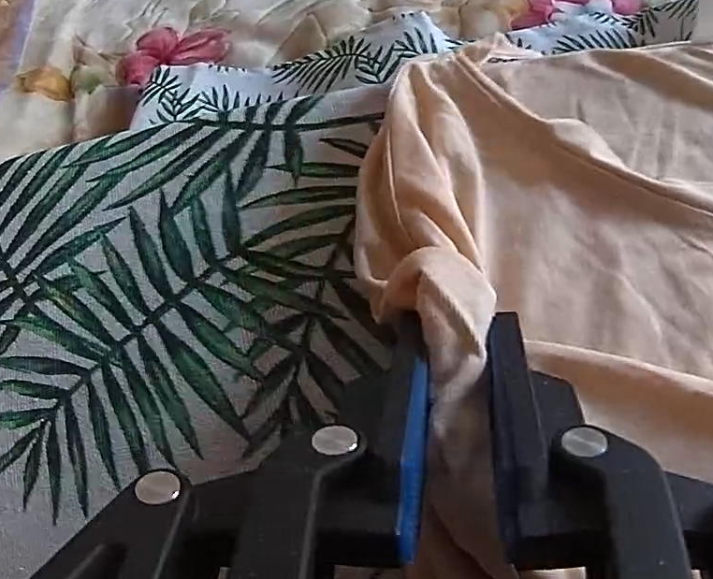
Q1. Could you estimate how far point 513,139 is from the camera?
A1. 15.2cm

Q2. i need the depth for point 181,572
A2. 6.5cm

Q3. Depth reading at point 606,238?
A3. 13.6cm

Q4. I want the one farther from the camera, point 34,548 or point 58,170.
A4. Point 58,170

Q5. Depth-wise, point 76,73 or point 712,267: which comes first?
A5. Point 712,267

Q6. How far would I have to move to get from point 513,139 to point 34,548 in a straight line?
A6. 16.5cm

